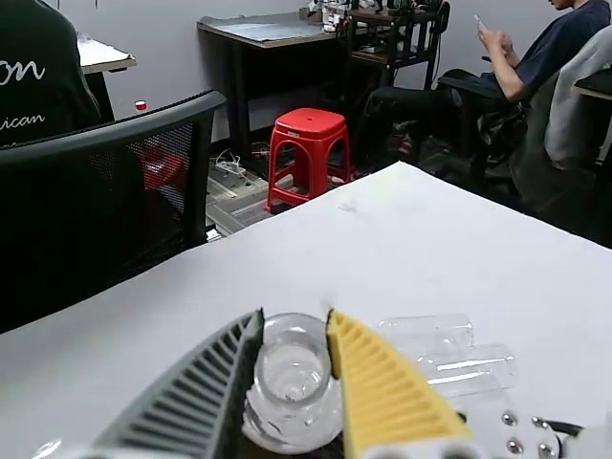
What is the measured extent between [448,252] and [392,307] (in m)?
0.14

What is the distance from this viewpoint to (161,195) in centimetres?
60.8

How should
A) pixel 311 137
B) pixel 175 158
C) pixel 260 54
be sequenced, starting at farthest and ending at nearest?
pixel 260 54 → pixel 311 137 → pixel 175 158

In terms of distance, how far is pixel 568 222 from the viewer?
5.342ft

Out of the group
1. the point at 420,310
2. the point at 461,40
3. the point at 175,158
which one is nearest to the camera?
the point at 420,310

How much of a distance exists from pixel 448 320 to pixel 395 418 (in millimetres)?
413

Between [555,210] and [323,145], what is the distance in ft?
3.02

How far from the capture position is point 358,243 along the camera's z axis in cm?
58.6

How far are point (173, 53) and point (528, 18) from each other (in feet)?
5.83

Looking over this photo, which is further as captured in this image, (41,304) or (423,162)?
(423,162)

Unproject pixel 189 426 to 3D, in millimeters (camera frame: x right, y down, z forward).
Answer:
(-22, 37, 82)

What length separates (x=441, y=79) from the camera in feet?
5.57

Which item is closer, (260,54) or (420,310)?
(420,310)

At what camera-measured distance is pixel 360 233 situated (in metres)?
0.60

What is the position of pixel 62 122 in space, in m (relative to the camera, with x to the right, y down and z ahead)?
(-0.445, -0.195, 0.786)

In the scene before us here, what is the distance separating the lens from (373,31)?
6.608ft

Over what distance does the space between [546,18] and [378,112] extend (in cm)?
108.4

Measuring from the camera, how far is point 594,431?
1.190ft

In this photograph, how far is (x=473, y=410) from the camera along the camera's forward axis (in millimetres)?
382

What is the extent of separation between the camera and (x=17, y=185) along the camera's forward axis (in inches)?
17.43

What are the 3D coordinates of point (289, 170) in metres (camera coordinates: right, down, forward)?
(-0.085, -0.281, 2.034)

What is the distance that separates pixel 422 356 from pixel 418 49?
1.87m

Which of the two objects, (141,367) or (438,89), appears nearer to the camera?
(141,367)
